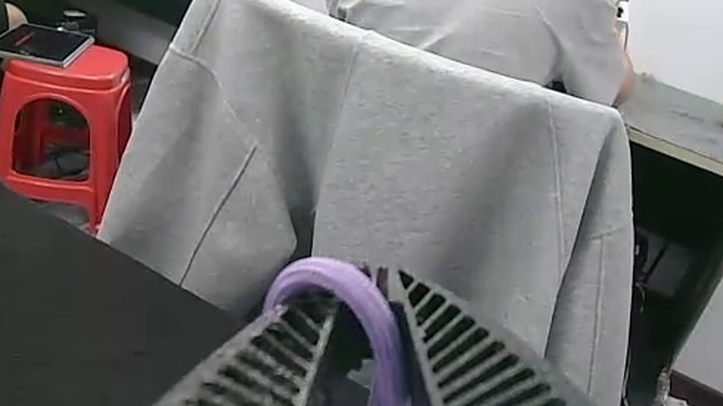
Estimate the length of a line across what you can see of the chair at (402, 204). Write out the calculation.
True size: about 53.5 cm
Edge pixels: (140, 114), (630, 283)
Size in the image = sqrt((630 - 140)^2 + (283 - 114)^2) = 518 px
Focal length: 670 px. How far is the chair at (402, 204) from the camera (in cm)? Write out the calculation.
Depth = focal length * true size / size in the image = 670 * 53.5 / 518 = 69.2 cm
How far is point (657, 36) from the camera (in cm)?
180.7
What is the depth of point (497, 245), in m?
0.654
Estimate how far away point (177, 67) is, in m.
0.691
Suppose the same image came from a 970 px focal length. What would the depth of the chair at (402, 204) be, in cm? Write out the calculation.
Depth = focal length * true size / size in the image = 970 * 53.5 / 518 = 100.2 cm
